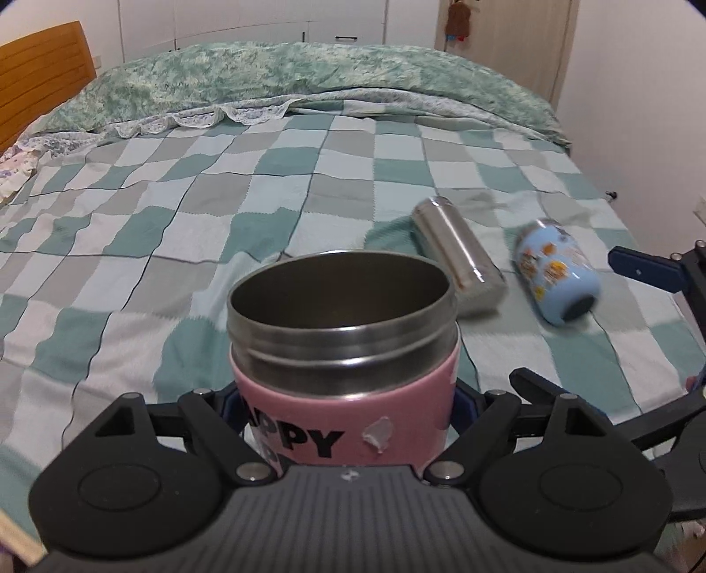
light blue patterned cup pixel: (558,276)
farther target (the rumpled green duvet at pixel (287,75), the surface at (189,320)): The rumpled green duvet at pixel (287,75).
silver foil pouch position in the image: Not in the image.
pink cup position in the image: (349,388)
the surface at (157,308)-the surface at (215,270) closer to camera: The surface at (157,308).
